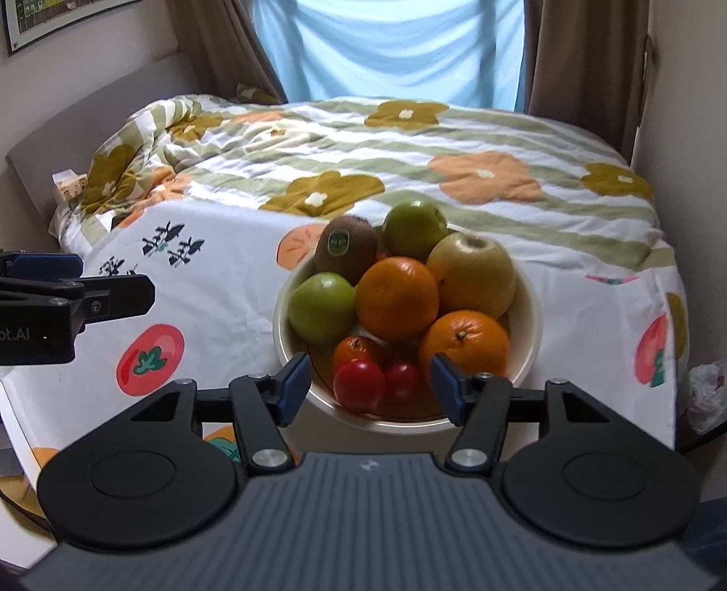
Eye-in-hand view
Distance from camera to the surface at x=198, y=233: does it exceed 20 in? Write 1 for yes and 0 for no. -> 0
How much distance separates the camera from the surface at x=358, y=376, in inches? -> 7.7 in.
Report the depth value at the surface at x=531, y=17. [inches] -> 35.6 in.
